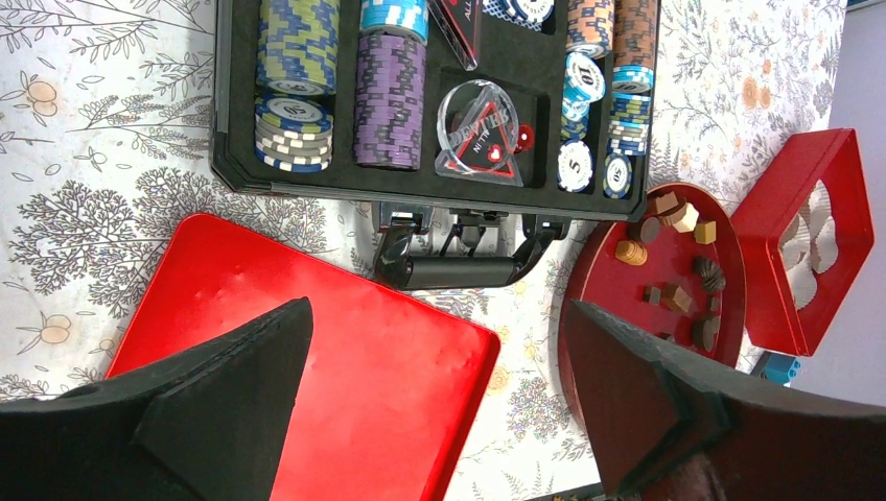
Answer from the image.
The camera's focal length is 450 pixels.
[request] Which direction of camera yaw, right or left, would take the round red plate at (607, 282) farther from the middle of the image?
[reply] Left
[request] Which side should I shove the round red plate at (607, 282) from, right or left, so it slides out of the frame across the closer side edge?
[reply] Left
